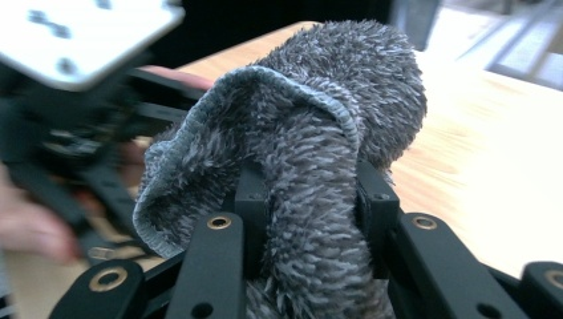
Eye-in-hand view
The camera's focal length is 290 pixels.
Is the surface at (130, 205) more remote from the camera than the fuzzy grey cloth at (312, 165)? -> Yep
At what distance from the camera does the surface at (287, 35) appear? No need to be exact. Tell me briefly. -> Estimated at 0.56 m.
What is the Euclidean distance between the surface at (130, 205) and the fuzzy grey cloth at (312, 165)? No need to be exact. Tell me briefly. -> Estimated: 0.09 m.
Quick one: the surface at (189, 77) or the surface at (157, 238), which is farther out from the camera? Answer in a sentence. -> That would be the surface at (189, 77).
